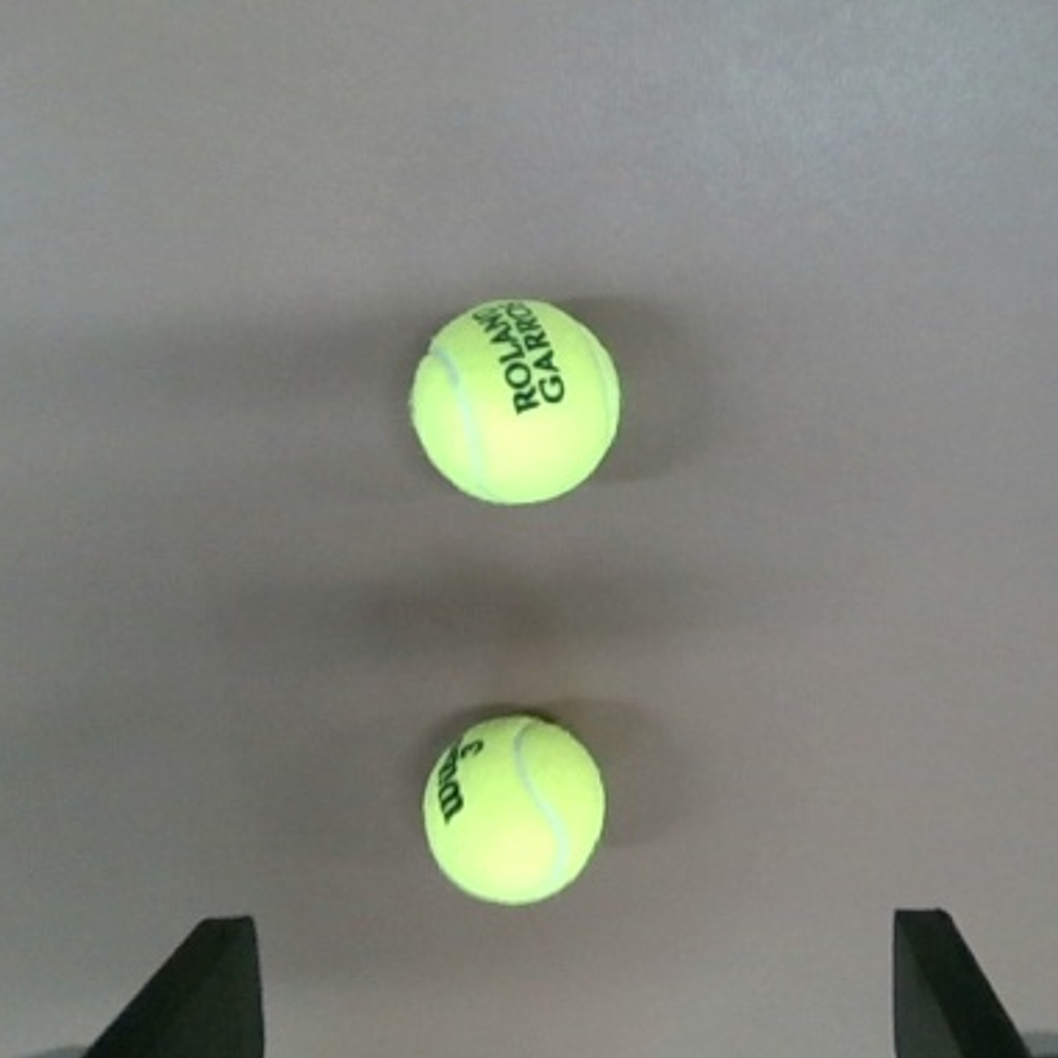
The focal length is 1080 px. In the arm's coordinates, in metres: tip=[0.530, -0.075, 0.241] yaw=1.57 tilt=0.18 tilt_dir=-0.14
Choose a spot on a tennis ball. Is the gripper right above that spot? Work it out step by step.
Tennis ball: pixel (515, 404)
Going straight down, the gripper lands at: (628, 507)
Offset right in the image ≈ -0.032 m
Offset up in the image ≈ 0.049 m
Image right, in the arm's axes = (cos(yaw), sin(yaw)) = (cos(1.57), sin(1.57)) = (0.001, 1.000)
Image up, in the arm's axes = (-sin(yaw), cos(yaw)) = (-1.000, 0.001)
Move = offset right × image right + offset up × image up = -0.032 × (0.001, 1.000) + 0.049 × (-1.000, 0.001) = (-0.049, -0.032) m
Goal = tip + move = (0.530, -0.075) + (-0.049, -0.032) = (0.481, -0.107) m
Length of the move = √((-0.049)² + (-0.032)²) = 0.059 m
Lined up (within 0.02 m)? 0.059 ≥ 0.02, so no
